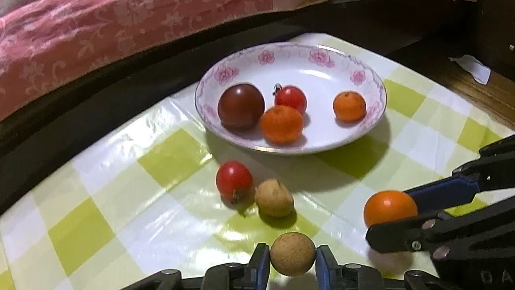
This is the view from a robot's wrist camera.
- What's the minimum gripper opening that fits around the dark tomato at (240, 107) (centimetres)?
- Roughly 4.3cm.
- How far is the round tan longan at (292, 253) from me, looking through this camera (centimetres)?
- That's 14.8cm.
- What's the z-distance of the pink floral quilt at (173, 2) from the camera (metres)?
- 0.256m.
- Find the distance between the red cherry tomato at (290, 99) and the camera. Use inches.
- Roughly 10.2in.
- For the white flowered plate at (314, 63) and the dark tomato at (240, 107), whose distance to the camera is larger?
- It would be the white flowered plate.
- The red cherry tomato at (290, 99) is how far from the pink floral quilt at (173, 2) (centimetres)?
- They're about 17.8cm apart.
